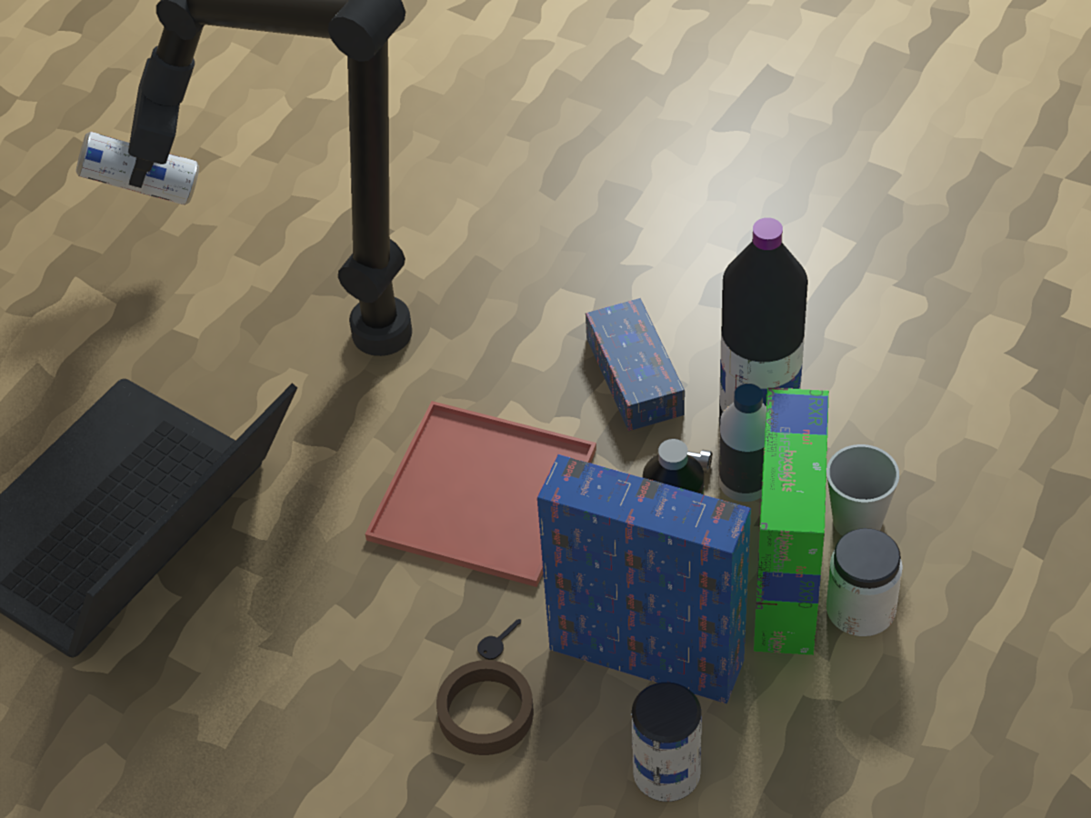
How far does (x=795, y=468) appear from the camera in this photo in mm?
2103

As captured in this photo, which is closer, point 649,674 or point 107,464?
point 649,674

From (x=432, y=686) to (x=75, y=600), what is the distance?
39.6 cm

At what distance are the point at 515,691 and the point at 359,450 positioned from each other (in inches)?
14.30

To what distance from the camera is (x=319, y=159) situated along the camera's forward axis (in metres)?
2.71

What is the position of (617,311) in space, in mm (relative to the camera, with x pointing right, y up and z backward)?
(82, 111, -2467)

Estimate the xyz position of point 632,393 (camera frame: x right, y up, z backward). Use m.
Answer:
(0.096, 0.018, -2.390)

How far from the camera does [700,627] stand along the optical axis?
2098 mm

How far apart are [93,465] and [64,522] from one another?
0.262ft

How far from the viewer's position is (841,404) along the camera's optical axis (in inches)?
95.43

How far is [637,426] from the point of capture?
2.41 m

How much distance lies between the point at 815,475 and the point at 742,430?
17.8 centimetres

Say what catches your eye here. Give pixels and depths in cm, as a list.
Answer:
- laptop (114,507): 236.5 cm
- cup (861,487): 232.0 cm

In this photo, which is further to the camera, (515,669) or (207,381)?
(207,381)

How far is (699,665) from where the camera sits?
7.061 feet

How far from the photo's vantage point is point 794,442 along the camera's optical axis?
6.967 ft

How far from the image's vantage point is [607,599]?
212.3 centimetres

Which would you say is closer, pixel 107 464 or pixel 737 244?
pixel 107 464
